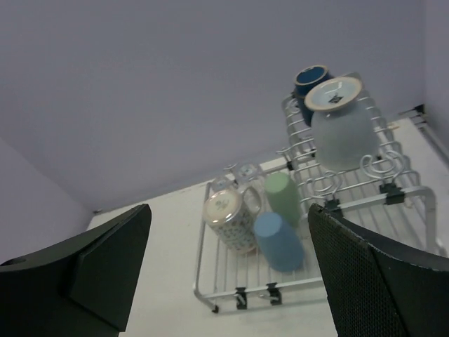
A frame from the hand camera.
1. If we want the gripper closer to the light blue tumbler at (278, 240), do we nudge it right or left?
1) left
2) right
2
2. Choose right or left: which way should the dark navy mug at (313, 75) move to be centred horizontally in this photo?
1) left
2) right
1
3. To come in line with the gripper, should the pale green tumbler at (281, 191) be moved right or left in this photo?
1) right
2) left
2
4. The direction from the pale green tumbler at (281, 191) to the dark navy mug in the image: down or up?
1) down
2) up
2
